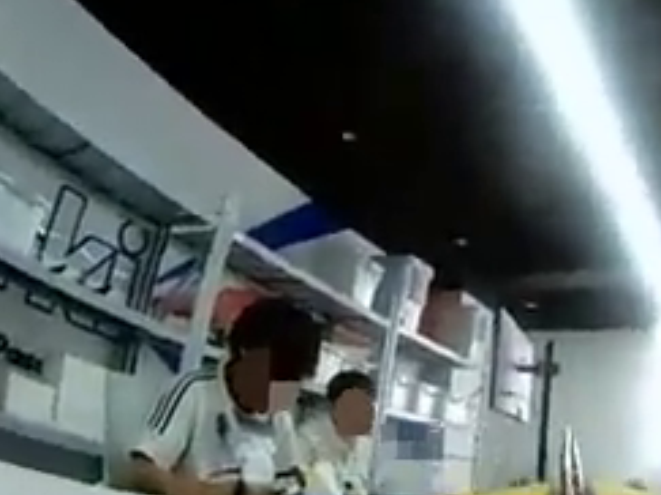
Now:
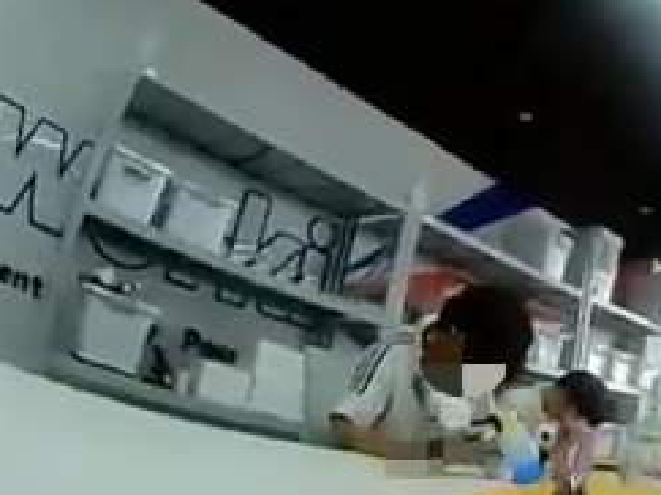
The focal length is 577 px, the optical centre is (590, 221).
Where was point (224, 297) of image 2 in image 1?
[33, 301]
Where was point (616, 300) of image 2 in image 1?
[423, 331]
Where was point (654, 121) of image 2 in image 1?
[475, 153]
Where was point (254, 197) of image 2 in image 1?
[70, 194]
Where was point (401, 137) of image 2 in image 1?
[220, 143]
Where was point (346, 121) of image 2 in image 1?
[168, 120]
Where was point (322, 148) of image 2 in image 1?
[141, 147]
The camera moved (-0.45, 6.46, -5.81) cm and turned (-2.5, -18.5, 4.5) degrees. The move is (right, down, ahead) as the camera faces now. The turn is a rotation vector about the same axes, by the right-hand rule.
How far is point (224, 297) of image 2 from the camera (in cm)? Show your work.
Same point in image 1: (33, 301)
Lens distortion: too large to triangulate
Estimated depth ~ 235.0 cm
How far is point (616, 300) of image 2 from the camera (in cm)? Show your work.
Same point in image 1: (423, 331)
Lens distortion: too large to triangulate
Estimated depth ~ 491.7 cm
